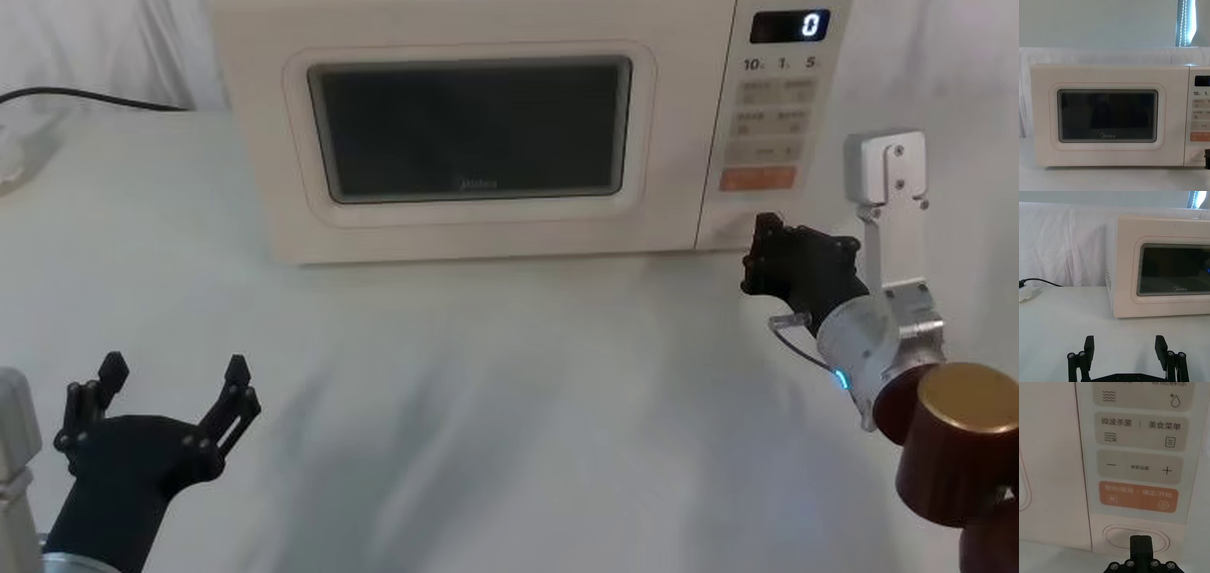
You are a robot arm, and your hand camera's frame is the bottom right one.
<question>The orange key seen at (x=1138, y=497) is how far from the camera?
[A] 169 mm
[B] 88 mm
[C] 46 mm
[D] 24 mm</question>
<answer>[A]</answer>
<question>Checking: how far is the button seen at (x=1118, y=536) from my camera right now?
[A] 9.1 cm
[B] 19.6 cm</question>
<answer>[B]</answer>
